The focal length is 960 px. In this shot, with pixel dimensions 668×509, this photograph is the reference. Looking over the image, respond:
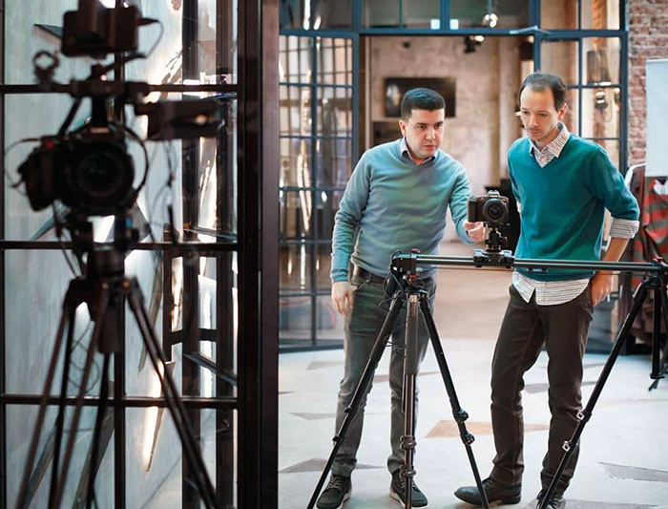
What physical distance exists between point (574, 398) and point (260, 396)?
1.12 m

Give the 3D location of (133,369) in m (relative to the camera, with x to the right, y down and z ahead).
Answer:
(-0.55, 0.32, 2.64)

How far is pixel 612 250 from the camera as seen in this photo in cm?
318

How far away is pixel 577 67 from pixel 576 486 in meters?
3.51

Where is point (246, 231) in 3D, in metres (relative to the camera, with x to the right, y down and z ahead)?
(-0.24, -0.06, 2.67)

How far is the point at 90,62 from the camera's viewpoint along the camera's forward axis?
266 cm

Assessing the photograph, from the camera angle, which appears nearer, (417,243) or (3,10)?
(3,10)

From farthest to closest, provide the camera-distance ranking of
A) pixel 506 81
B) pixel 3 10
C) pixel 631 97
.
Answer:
pixel 506 81 → pixel 631 97 → pixel 3 10

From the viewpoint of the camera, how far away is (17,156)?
2.55 meters

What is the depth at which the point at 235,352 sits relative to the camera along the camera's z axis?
2717 millimetres

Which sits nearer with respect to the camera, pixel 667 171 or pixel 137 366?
pixel 137 366

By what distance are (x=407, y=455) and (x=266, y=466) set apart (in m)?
0.41

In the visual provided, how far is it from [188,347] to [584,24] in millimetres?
4605

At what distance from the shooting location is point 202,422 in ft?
8.86

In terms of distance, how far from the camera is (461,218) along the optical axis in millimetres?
3330

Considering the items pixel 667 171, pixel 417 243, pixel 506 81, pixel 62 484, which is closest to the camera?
pixel 62 484

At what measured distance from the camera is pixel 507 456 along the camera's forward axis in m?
3.40

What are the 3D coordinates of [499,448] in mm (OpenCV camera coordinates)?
(590, 690, 3404)

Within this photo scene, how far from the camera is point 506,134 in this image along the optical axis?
1457 centimetres

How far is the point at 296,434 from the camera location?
4.46 meters

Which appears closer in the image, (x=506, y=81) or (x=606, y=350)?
(x=606, y=350)

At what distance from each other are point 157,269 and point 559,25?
186 inches

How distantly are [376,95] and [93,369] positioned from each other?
12424 millimetres
